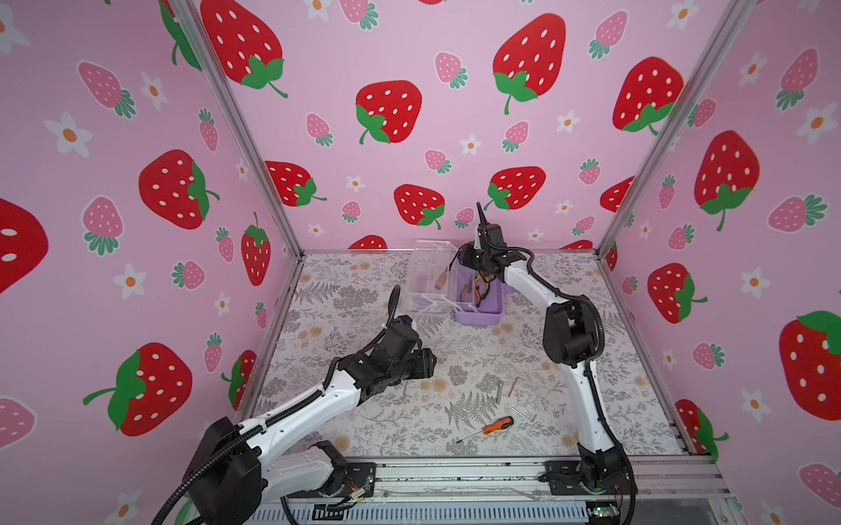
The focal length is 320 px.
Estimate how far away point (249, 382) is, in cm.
96.1
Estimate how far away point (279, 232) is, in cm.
116.6
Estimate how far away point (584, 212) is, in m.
1.15
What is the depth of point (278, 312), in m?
1.12
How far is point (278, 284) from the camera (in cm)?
117.5
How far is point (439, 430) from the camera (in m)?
0.83
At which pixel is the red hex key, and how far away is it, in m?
(510, 391), 0.894 m
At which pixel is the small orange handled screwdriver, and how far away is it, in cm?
(509, 421), 82.5 cm
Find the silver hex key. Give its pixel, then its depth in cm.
(517, 411), 85.7 cm
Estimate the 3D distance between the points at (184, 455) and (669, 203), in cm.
122.6
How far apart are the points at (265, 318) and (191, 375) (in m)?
0.34
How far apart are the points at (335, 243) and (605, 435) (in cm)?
106.4
